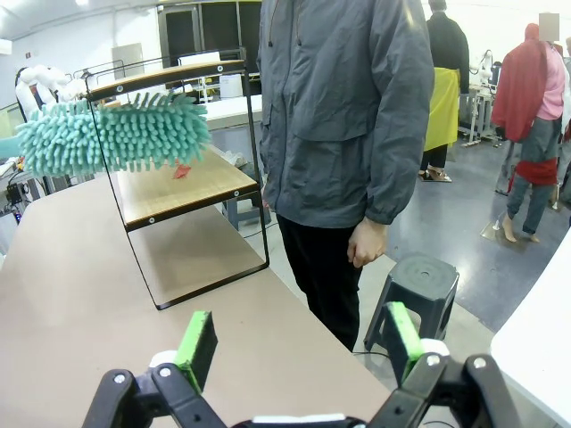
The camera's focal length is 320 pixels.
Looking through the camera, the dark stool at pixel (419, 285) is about 1107 mm away.
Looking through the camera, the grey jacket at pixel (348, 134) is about 588 mm away.
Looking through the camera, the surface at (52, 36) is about 3821 mm away.
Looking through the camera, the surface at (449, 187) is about 2633 mm away.
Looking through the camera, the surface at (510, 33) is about 3494 mm away.
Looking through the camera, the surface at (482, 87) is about 3499 mm away.
